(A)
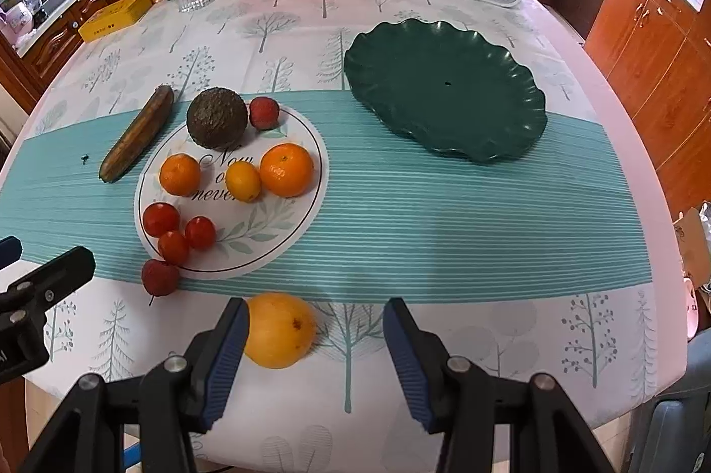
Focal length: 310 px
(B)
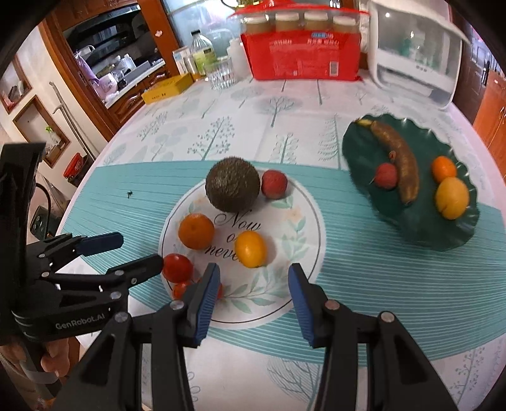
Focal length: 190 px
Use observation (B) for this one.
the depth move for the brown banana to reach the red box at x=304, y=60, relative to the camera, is farther
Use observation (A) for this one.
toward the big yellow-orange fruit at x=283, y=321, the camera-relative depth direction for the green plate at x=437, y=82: closer
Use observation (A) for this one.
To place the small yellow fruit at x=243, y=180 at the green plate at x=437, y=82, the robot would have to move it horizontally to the right in the image.
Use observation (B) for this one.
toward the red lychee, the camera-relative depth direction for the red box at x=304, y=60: closer
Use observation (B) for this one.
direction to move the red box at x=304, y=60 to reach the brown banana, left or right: right
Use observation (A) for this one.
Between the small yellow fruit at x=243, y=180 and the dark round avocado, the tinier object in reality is the small yellow fruit.
